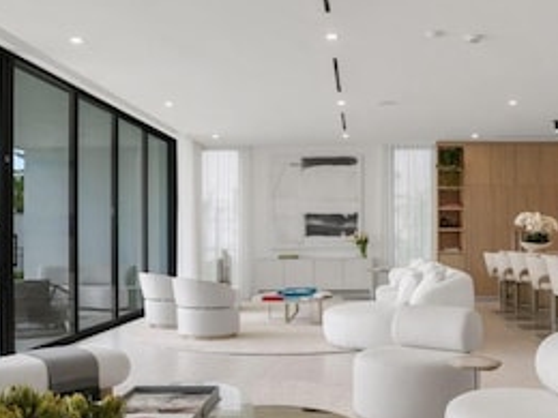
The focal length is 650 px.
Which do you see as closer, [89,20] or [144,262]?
[89,20]

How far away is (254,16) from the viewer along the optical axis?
5542 millimetres

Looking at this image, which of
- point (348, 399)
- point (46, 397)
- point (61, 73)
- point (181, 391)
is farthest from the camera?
point (61, 73)

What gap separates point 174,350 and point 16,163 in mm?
2421

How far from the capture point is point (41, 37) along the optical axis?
637 centimetres

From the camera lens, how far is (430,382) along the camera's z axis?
3.94 m

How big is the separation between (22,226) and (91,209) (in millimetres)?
1968

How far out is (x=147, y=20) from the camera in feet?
19.0

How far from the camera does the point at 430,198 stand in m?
12.3

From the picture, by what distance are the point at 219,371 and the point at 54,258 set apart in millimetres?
2771

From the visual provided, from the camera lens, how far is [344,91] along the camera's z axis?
8205 mm

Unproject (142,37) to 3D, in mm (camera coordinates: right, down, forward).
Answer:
(-1205, -1561, 6305)

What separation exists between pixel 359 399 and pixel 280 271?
869cm

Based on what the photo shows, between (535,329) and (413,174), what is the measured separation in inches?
202

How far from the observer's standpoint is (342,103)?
29.4 ft

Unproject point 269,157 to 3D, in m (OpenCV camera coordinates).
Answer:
(-0.13, -1.00, 13.14)

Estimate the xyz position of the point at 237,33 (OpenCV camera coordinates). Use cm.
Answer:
(-34, -156, 602)

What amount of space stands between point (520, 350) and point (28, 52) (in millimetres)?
5779

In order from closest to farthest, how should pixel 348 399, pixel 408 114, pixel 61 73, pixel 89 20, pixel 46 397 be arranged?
1. pixel 46 397
2. pixel 348 399
3. pixel 89 20
4. pixel 61 73
5. pixel 408 114

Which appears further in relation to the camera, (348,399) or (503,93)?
(503,93)

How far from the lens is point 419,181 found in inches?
491

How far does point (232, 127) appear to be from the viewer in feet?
36.1
